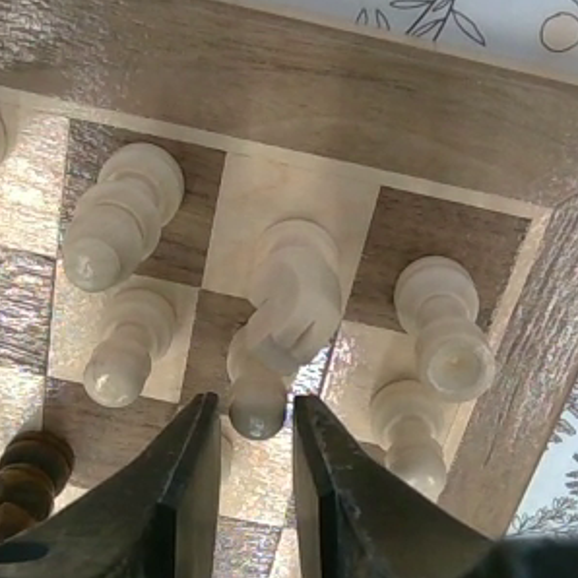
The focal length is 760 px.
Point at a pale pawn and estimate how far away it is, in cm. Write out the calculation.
Position in the image: (121, 218)
Opposite edges: (85, 193), (156, 244)
Size in the image = sqrt((156 - 85)^2 + (244 - 193)^2) = 87 px
Physical size ≈ 1.4 cm
Depth = focal length * physical size / size in the image = 760 * 1.4 / 87 = 12.2 cm
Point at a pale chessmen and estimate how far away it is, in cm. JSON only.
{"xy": [435, 291], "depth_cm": 14.6}
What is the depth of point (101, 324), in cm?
16.4
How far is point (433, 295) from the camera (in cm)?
14.6
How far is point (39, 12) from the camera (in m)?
0.137
